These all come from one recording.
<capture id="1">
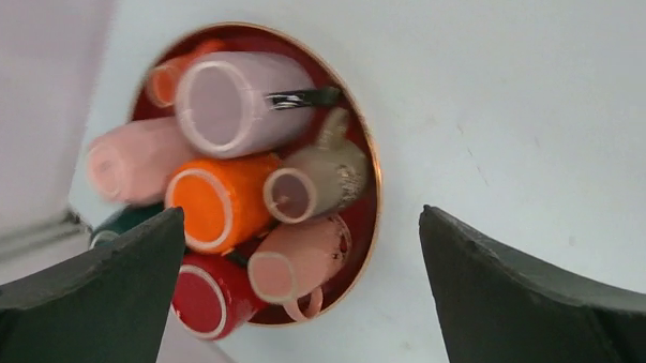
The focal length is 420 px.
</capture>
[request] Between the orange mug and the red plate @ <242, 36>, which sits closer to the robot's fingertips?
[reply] orange mug
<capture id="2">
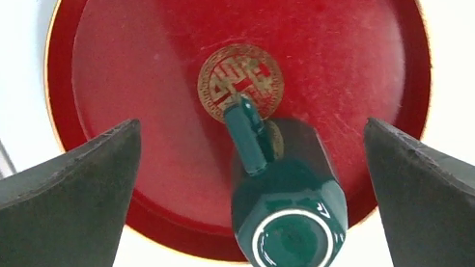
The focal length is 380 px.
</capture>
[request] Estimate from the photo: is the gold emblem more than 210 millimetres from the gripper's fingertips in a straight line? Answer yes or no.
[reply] No.
